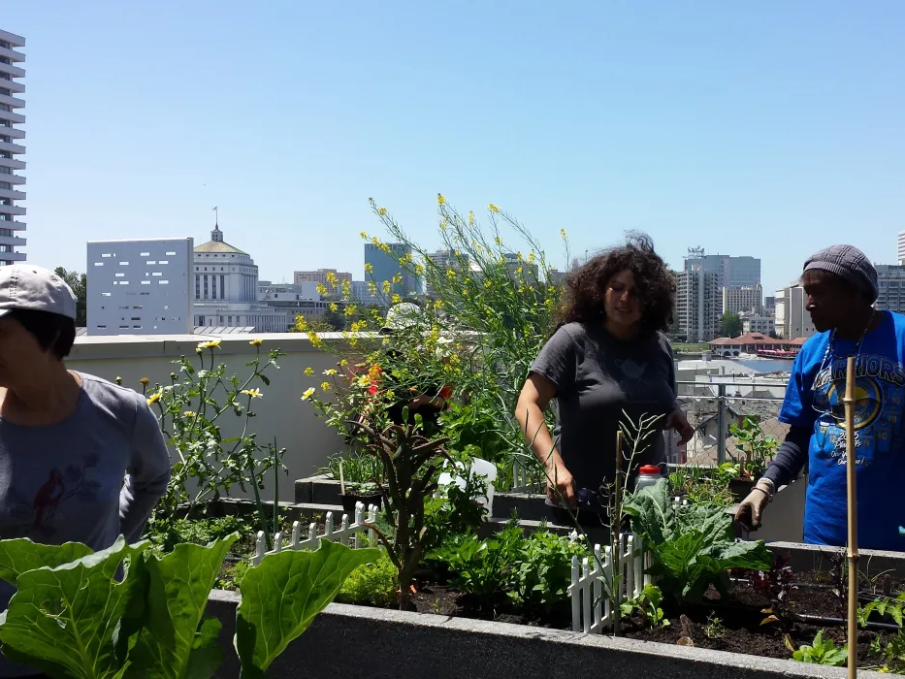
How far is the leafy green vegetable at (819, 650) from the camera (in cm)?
207.2
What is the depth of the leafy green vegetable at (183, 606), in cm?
103.2
